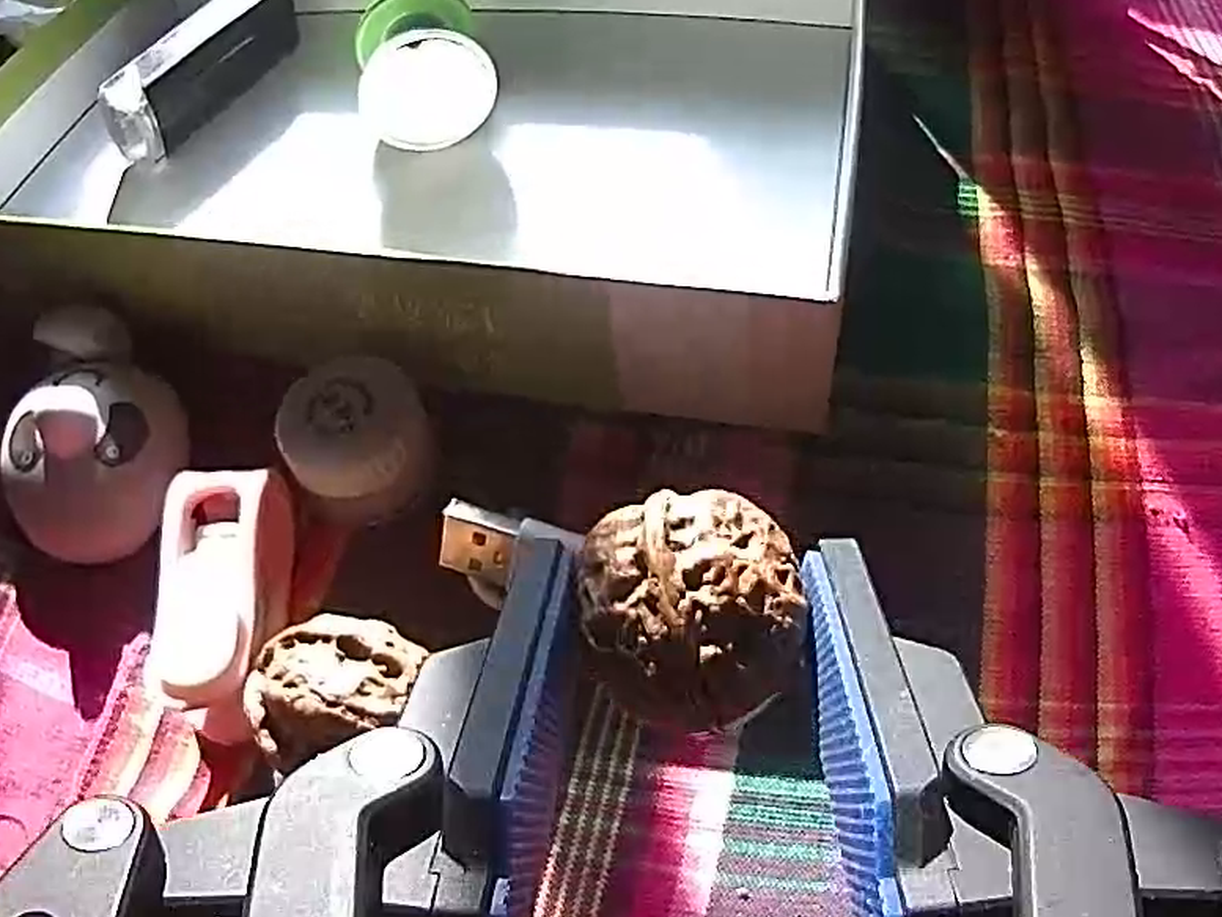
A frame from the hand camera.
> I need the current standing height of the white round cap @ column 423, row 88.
about 3.3 cm
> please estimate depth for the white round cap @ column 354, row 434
about 16.0 cm
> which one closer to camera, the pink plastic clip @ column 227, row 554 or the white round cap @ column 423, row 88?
the pink plastic clip
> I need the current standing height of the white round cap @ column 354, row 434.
about 1.8 cm
